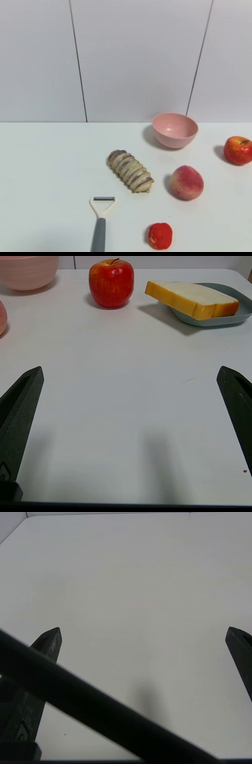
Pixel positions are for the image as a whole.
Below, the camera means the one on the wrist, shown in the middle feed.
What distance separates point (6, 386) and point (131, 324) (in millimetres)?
209

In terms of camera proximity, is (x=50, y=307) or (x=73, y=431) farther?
(x=50, y=307)

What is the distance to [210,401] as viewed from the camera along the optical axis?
0.816ft

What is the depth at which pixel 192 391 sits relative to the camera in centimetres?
25.9

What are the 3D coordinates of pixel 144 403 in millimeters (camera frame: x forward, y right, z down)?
(244, 19, 23)

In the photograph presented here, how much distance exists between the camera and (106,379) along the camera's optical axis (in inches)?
10.64

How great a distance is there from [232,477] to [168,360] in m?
0.157

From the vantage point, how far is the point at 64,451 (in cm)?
19.9

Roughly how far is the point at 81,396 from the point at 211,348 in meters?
0.192

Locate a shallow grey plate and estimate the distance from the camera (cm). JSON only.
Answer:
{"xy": [244, 311], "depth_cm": 37.6}

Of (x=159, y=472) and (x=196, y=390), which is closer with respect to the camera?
(x=159, y=472)

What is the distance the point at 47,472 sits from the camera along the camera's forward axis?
0.603ft

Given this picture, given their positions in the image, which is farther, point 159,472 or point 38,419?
point 38,419

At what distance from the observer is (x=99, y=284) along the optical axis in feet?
1.212

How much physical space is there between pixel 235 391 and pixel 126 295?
0.322 meters

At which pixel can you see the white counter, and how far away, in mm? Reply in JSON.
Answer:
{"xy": [108, 402], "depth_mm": 243}

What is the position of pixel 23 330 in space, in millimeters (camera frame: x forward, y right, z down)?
(347, -162, -82)

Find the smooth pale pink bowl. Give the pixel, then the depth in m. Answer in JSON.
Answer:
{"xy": [20, 272], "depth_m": 0.401}

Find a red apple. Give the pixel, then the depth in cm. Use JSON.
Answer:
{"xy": [111, 282], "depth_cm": 36.3}

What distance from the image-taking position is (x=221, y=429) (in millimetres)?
223

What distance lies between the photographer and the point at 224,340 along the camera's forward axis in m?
0.338
